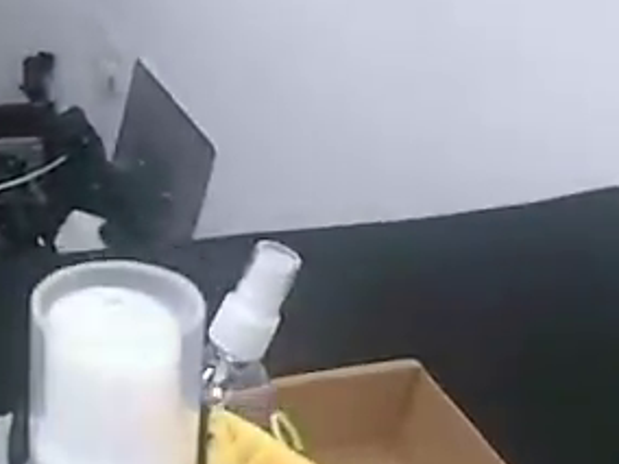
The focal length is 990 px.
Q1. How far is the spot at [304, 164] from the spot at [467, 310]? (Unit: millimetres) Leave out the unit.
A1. 537

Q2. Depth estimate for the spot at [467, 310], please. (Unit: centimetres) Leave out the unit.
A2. 63.0

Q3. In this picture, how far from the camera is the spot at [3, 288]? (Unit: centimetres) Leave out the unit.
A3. 52.6

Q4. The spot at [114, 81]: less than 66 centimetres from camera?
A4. No

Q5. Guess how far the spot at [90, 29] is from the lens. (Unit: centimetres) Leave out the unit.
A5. 155.2

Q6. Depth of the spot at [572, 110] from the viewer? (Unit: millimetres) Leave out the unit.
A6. 845

